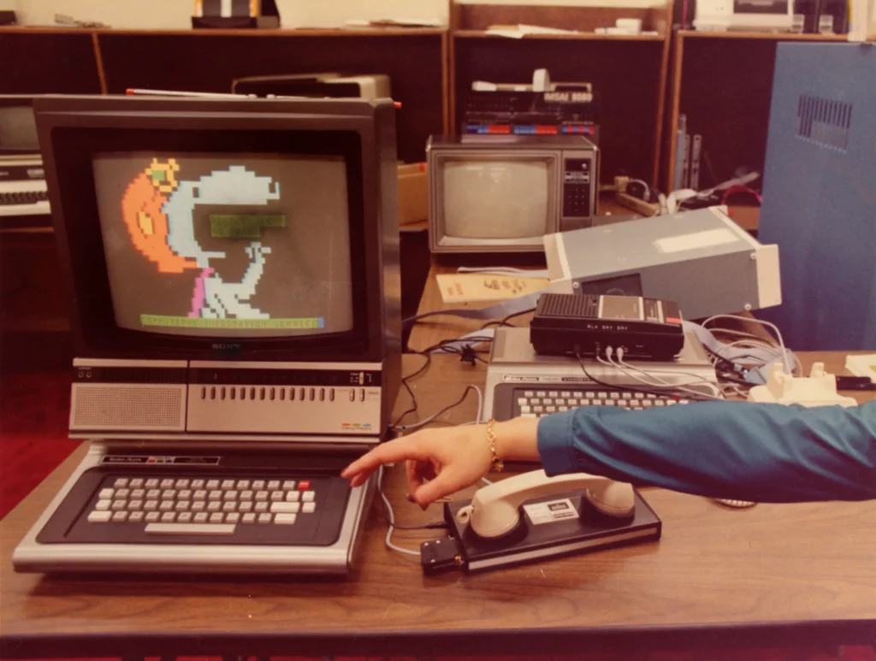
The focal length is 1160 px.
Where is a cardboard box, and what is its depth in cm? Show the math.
Pixel: (412, 193)
Endpoints: (411, 223), (412, 162)
Size in pixels = √((412 − 411)² + (223 − 162)²) = 61 px
Real size ≈ 14.2 cm
Distance = focal length × real size / size in pixels = 1160 × 14.2 / 61 = 270.0 cm
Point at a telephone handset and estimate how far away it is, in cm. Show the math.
Pixel: (537, 484)
Endpoints: (457, 512), (631, 486)
Size in pixels = √((631 − 457)² + (512 − 486)²) = 176 px
Real size ≈ 19.1 cm
Distance = focal length × real size / size in pixels = 1160 × 19.1 / 176 = 125.9 cm
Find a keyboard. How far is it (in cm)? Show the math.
Pixel: (201, 509)
Endpoints: (53, 516), (345, 506)
Size in pixels = √((345 − 53)² + (516 − 506)²) = 292 px
Real size ≈ 31.6 cm
Distance = focal length × real size / size in pixels = 1160 × 31.6 / 292 = 125.5 cm
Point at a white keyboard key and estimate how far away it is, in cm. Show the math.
Pixel: (190, 528)
Endpoints: (146, 528), (235, 526)
Size in pixels = √((235 − 146)² + (528 − 526)²) = 89 px
Real size ≈ 9.5 cm
Distance = focal length × real size / size in pixels = 1160 × 9.5 / 89 = 123.8 cm
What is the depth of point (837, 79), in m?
1.893
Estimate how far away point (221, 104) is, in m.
1.274
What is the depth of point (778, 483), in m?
1.167
